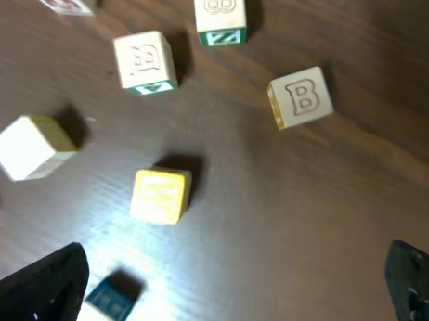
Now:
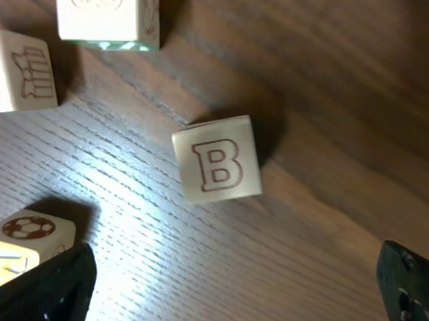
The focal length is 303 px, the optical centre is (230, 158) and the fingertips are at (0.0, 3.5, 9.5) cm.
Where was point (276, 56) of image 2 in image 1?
[320, 37]
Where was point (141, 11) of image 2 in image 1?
[245, 11]
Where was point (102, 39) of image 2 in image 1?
[223, 28]
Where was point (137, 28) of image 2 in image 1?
[245, 20]
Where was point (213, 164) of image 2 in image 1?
[300, 96]
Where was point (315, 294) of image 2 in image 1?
[371, 203]
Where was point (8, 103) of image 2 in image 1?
[164, 75]
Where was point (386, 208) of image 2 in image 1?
[412, 130]
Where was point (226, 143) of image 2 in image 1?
[306, 82]
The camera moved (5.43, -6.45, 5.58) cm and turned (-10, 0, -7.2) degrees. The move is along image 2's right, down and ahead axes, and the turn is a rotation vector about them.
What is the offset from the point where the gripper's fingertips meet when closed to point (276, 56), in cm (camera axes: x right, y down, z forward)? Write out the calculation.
Match in image 1: (320, 37)
Lens distortion: small
Without the rotation = (320, 37) rotated by (10, 0, 7.2) degrees = (347, -16)
Parallax in y = -16 - 56 = -72 px
Pixels from centre = -16 - 158 = -174 px
Depth = (focal length × move down - pixels from centre × move ahead) / parallax = (303 × (-6.45) - (-174) × 5.58) / (-72) = (-1954.35 - (-970.92)) / (-72) = -983.43 / (-72) = 13.7 cm
Right of the camera = (x - centre x) × depth / focal length = (276 - 230) × 13.7 / 303 = 2.1 cm
Down from the camera = (y - centre y) × depth / focal length = (56 - 158) × 13.7 / 303 = -4.6 cm
Offset = (right, down, depth) - fingertips = (2.1, -4.6, 13.7) - (0.0, 3.5, 9.5) = (2.1, -8.1, 4.2) cm
If I closed now, would that point be between the fingertips? no
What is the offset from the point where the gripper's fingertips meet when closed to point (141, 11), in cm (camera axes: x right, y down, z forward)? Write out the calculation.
Match in image 1: (245, 11)
Lens distortion: small
Without the rotation = (245, 11) rotated by (10, 0, 7.2) degrees = (271, -57)
Parallax in x = 271 - 141 = 130 px
Pixels from centre = 271 - 230 = 41 px
Depth = (focal length × move right - pixels from centre × move ahead) / parallax = (303 × 5.43 - 41 × 5.58) / 130 = (1645.29 - 228.78) / 130 = 1416.51 / 130 = 10.9 cm
Right of the camera = (x - centre x) × depth / focal length = (141 - 230) × 10.9 / 303 = -3.2 cm
Down from the camera = (y - centre y) × depth / focal length = (11 - 158) × 10.9 / 303 = -5.3 cm
Offset = (right, down, depth) - fingertips = (-3.2, -5.3, 10.9) - (0.0, 3.5, 9.5) = (-3.2, -8.8, 1.4) cm
If I closed now, would that point be between the fingertips? no
